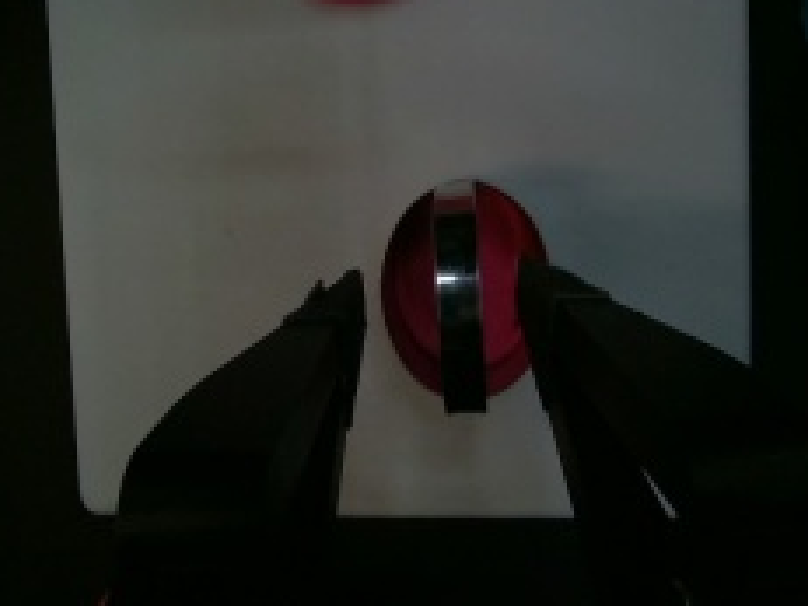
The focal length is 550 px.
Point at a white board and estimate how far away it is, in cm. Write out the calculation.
Location: (232, 138)
Edge pixels: (61, 148), (746, 148)
Span in pixels = 746 − 61 = 685 px
Real span ≈ 24.8 cm
Distance = focal length × real span / span in pixels = 550 × 24.8 / 685 = 19.9 cm
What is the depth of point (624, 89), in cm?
18.6
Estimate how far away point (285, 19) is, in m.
0.197
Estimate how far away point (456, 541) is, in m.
0.199
